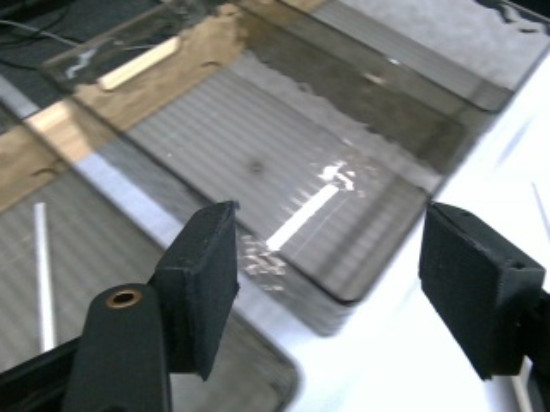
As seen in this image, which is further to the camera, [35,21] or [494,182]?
[35,21]

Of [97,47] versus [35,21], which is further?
[35,21]

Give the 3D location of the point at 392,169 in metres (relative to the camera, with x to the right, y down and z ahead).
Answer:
(0.101, -0.032, 0.315)

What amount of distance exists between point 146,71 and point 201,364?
312 millimetres

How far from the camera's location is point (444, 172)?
31.0 cm

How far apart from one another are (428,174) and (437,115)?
77mm

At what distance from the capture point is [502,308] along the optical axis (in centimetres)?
6.7

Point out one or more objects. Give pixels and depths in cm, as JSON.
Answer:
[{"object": "white straw", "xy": [42, 265], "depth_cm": 26.4}]

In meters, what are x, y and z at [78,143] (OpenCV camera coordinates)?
(-0.160, -0.051, 0.314)

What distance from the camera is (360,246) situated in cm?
27.7

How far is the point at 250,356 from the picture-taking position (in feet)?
0.77

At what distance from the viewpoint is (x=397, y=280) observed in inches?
10.44

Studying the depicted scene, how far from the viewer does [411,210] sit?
0.29 m

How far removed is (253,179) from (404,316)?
0.15 m

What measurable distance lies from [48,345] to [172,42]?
10.05 inches

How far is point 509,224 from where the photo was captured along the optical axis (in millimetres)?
292

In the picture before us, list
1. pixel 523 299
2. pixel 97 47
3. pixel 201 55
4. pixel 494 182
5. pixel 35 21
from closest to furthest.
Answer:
pixel 523 299 → pixel 97 47 → pixel 494 182 → pixel 201 55 → pixel 35 21

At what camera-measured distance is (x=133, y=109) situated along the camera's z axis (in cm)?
33.8
